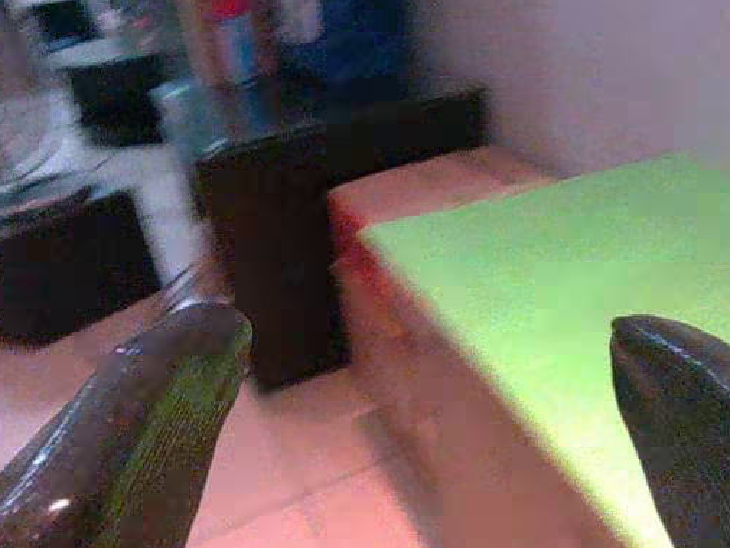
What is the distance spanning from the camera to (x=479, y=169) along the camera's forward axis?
0.945m

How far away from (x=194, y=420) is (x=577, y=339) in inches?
16.22

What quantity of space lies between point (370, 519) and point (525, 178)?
58.5cm

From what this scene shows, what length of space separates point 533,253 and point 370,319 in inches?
16.40

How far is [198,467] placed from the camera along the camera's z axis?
84mm

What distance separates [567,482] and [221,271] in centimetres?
70.7

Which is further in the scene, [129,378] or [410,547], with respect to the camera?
[410,547]

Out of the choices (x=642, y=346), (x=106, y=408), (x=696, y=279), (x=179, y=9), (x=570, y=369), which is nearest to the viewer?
(x=106, y=408)

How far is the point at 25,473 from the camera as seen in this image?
0.062 metres

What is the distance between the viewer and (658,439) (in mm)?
86

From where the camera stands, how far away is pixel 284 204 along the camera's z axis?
3.074 ft

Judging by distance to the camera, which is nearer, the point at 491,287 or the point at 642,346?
the point at 642,346

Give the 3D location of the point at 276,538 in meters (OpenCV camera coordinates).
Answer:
(-0.137, 0.409, 0.897)

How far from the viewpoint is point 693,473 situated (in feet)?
0.253

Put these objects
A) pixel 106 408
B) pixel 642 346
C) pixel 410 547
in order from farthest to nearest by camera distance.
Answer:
1. pixel 410 547
2. pixel 642 346
3. pixel 106 408

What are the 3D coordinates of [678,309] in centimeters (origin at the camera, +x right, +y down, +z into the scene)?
(25.4, 2.9, 46.9)

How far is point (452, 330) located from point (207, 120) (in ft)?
2.220

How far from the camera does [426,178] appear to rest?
3.072ft

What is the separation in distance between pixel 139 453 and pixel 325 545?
2.969ft

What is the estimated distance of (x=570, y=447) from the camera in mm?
364

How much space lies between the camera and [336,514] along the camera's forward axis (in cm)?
92.2

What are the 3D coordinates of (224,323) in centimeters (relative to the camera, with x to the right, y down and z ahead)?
(-2.3, 0.8, 9.5)

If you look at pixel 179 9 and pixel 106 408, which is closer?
pixel 106 408
